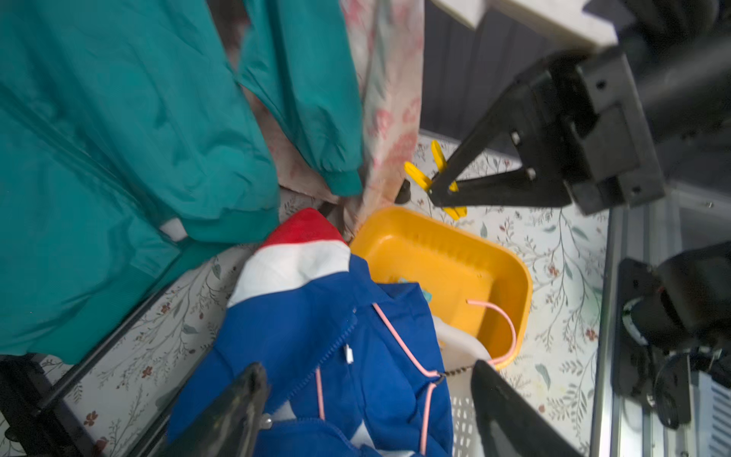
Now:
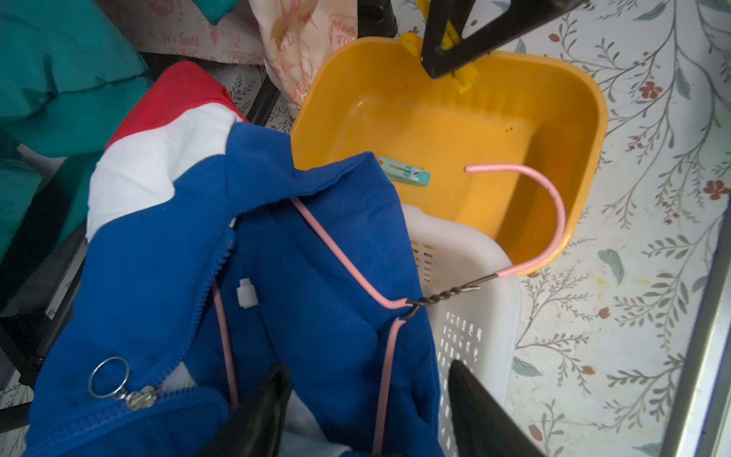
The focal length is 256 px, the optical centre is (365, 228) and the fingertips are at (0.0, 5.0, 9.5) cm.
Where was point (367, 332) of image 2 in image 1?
[410, 391]
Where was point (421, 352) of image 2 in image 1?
[442, 409]
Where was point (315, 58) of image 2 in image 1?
[369, 210]
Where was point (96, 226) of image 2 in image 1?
[246, 296]
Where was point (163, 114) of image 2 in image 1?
[301, 237]
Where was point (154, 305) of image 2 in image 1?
[278, 355]
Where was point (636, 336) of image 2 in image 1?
[561, 427]
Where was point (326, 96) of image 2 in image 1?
[369, 231]
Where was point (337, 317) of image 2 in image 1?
[394, 378]
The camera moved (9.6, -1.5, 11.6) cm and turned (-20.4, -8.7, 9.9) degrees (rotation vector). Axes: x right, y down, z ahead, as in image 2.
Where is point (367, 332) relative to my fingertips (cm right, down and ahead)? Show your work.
Same point in image 1: (410, 391)
Lens distortion: small
Without the rotation = (410, 391) rotated by (20.4, 8.7, -9.9) degrees = (460, 275)
Disparity in x = 460 - 367 = 93 px
Pixels from centre = 460 - 365 = 95 px
Depth = (focal length · move right - pixels from centre · move ahead) / disparity = (256 · 9.6 - 95 · 11.6) / 93 = (2457.6 - 1102) / 93 = 1355.6 / 93 = 14.6 cm
Right of the camera ≈ 0.1 cm
Down from the camera ≈ 5.6 cm
From the fingertips = (right, down, depth) - fingertips = (0.1, 5.6, 14.6) - (0.0, 5.0, 9.5) = (0.1, 0.6, 5.1) cm
Is that point where the fingertips would close? no
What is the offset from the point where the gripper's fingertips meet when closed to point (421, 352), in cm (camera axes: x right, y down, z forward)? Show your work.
Same point in image 1: (442, 409)
Lens distortion: small
Without the rotation = (442, 409) rotated by (20.4, 8.7, -9.9) degrees = (491, 286)
Disparity in x = 491 - 421 = 70 px
Pixels from centre = 491 - 365 = 126 px
Depth = (focal length · move right - pixels from centre · move ahead) / disparity = (256 · 9.6 - 126 · 11.6) / 70 = (2457.6 - 1461.6) / 70 = 996 / 70 = 14.2 cm
Right of the camera ≈ 3.1 cm
Down from the camera ≈ 6.5 cm
From the fingertips = (right, down, depth) - fingertips = (3.1, 6.5, 14.2) - (0.0, 5.0, 9.5) = (3.1, 1.5, 4.7) cm
Is that point where the fingertips would close? no
